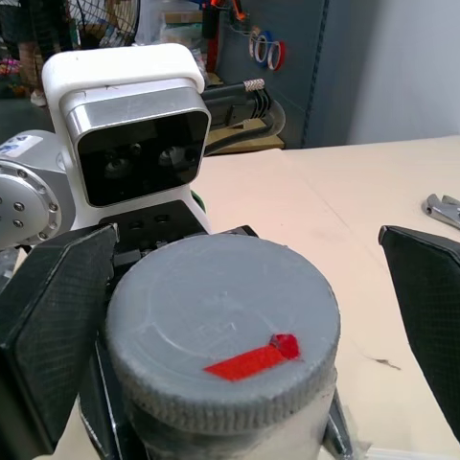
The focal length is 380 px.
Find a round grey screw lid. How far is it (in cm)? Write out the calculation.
Pixel: (222, 330)
Opposite edges: (107, 334), (338, 334)
Apparent size = 338 - 107 = 231 px
Real size ≈ 4.4 cm
Distance = focal length * real size / apparent size = 380 * 4.4 / 231 = 7.2 cm
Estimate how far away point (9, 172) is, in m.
0.202
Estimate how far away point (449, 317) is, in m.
0.071
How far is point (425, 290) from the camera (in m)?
0.080
